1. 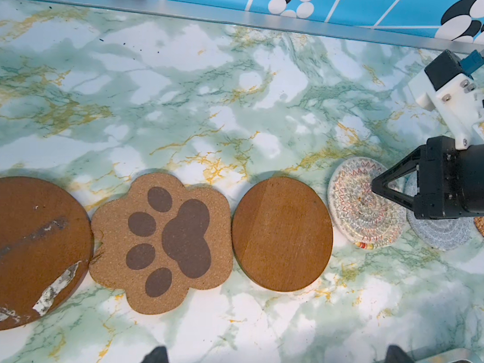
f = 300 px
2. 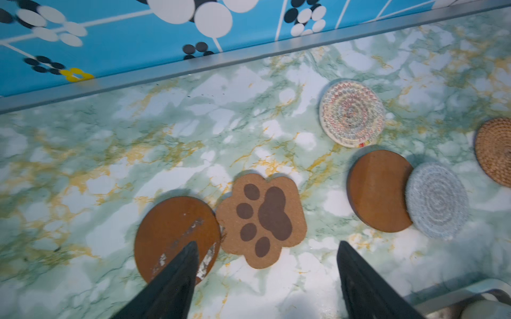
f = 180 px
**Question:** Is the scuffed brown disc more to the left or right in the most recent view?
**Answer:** right

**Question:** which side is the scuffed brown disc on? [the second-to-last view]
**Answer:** left

